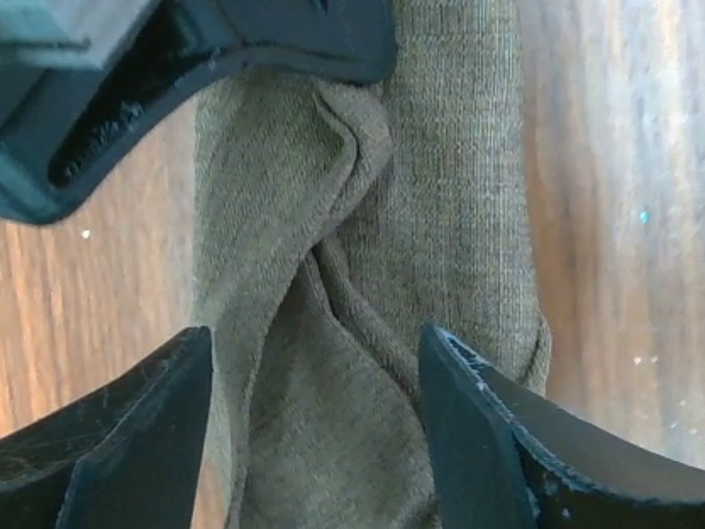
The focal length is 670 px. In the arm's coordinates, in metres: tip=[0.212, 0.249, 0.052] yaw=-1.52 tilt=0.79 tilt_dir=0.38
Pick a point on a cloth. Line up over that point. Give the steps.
Cloth: pixel (363, 212)
Where the gripper would land: (343, 318)
Gap right in the picture ≈ 0.003 m
Gap up in the picture ≈ 0.028 m
Picture right, in the arm's axes = (cos(yaw), sin(yaw)) = (cos(-1.52), sin(-1.52)) = (0.051, -0.999)
Picture up, in the arm's axes = (-sin(yaw), cos(yaw)) = (0.999, 0.051)
Move = gap right · picture right + gap up · picture up = 0.003 · (0.051, -0.999) + 0.028 · (0.999, 0.051) = (0.028, -0.002) m
Goal = tip + move = (0.212, 0.249) + (0.028, -0.002) = (0.240, 0.247) m
Length of the move = √(0.028² + (-0.002)²) = 0.028 m
Lined up before the move (within 0.02 m)? 0.028 ≥ 0.02, so no
